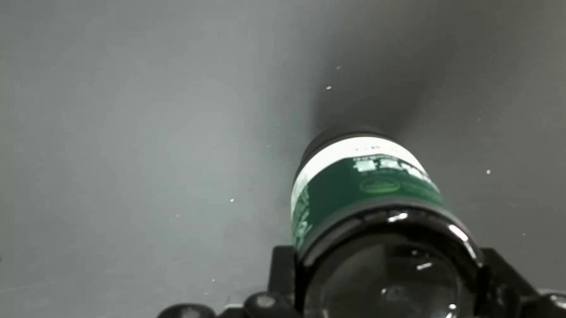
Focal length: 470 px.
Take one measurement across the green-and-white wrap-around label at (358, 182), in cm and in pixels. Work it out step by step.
True span: about 5.4 cm
Edge pixels: (291, 203), (420, 164)
Span in pixels = sqrt((420 - 291)^2 + (203 - 164)^2) = 135 px
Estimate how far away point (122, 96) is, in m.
0.288
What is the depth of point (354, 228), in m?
0.141
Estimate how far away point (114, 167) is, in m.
0.302
